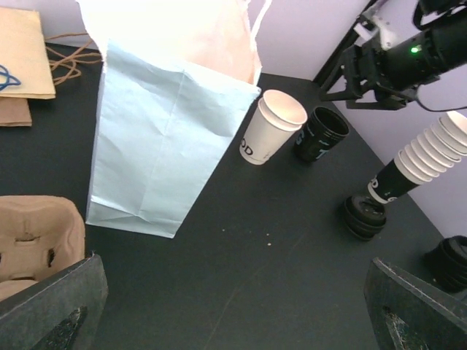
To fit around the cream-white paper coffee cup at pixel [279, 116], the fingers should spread 7.5cm.
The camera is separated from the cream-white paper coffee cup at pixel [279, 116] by 47.1cm.
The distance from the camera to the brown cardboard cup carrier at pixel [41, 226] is 30.9cm.
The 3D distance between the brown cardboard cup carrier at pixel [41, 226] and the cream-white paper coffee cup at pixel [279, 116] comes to 36.3cm.
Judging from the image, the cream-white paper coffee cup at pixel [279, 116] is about 14.1cm long.
